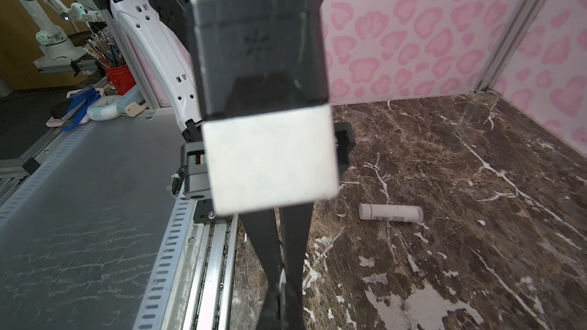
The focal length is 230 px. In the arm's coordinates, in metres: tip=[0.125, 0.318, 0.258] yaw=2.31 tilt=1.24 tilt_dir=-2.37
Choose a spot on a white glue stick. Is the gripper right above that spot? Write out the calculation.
White glue stick: pixel (370, 212)
Going straight down, the gripper lands at: (276, 277)
Error right in the picture ~ 0.138 m
Error up in the picture ~ 0.162 m
Picture right, in the arm's axes = (cos(yaw), sin(yaw)) = (cos(2.31), sin(2.31)) = (-0.674, 0.739)
Picture up, in the arm's axes = (-sin(yaw), cos(yaw)) = (-0.739, -0.674)
Move = error right * picture right + error up * picture up = 0.138 * (-0.674, 0.739) + 0.162 * (-0.739, -0.674) = (-0.213, -0.007) m
Goal = tip + move = (0.125, 0.318) + (-0.213, -0.007) = (-0.088, 0.311) m
Length of the move = sqrt((-0.213)**2 + (-0.007)**2) = 0.213 m
Lined up (within 0.02 m)? 0.213 >= 0.02, so no
